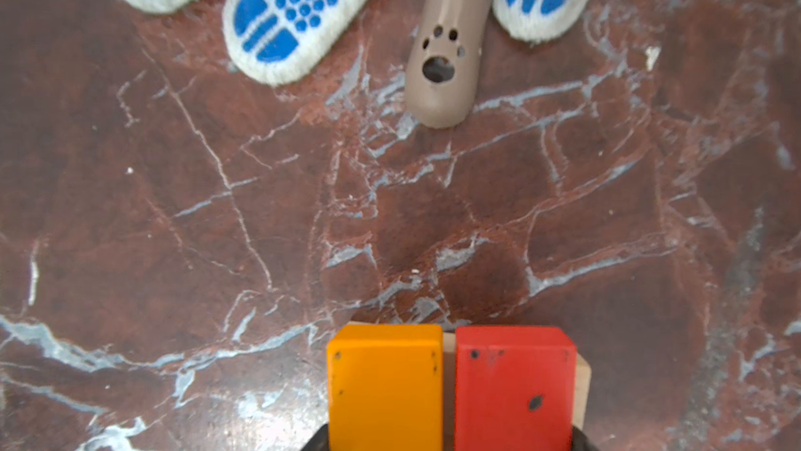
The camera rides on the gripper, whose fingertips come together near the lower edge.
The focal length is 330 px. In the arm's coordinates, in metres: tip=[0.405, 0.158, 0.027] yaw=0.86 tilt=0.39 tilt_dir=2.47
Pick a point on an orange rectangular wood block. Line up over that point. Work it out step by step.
Orange rectangular wood block: at (386, 413)
Spot straight below the gripper: (441, 440)
Offset right in the picture ~ -0.013 m
Offset up in the picture ~ 0.014 m
Picture right, in the arm's axes = (cos(yaw), sin(yaw)) = (cos(0.86), sin(0.86)) = (0.652, 0.758)
Picture up, in the arm's axes = (-sin(yaw), cos(yaw)) = (-0.758, 0.652)
Move = offset right * picture right + offset up * picture up = -0.013 * (0.652, 0.758) + 0.014 * (-0.758, 0.652) = (-0.019, -0.001) m
New position = tip + move = (0.405, 0.158) + (-0.019, -0.001) = (0.386, 0.157) m
Length of the move = sqrt((-0.019)**2 + (-0.001)**2) = 0.019 m
Lined up before the move (within 0.02 m)? 0.019 < 0.02, so yes
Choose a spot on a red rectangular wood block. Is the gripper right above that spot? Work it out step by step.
Red rectangular wood block: at (513, 413)
Spot straight below the gripper: (441, 440)
Offset right in the picture ~ 0.017 m
Offset up in the picture ~ 0.014 m
Picture right, in the arm's axes = (cos(yaw), sin(yaw)) = (cos(0.86), sin(0.86)) = (0.652, 0.758)
Picture up, in the arm's axes = (-sin(yaw), cos(yaw)) = (-0.758, 0.652)
Move = offset right * picture right + offset up * picture up = 0.017 * (0.652, 0.758) + 0.014 * (-0.758, 0.652) = (0.000, 0.022) m
New position = tip + move = (0.405, 0.158) + (0.000, 0.022) = (0.405, 0.180) m
Length of the move = sqrt(0.000**2 + 0.022**2) = 0.022 m
Lined up (within 0.02 m)? 0.022 >= 0.02, so no
